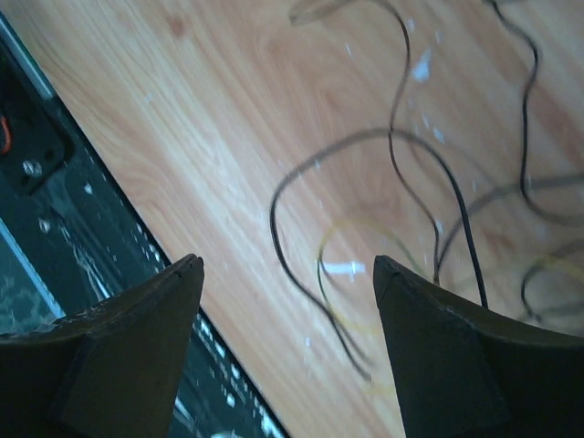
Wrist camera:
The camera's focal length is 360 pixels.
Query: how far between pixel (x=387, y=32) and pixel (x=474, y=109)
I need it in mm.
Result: About 72 millimeters.
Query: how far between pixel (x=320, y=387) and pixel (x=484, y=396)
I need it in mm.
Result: About 219 millimeters.
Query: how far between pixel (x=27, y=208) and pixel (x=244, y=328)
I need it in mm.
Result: About 222 millimeters.
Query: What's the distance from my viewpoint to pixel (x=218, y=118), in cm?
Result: About 25.6 centimeters.
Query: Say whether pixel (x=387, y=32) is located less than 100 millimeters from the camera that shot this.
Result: No.
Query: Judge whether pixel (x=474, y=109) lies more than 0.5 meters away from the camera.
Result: No.
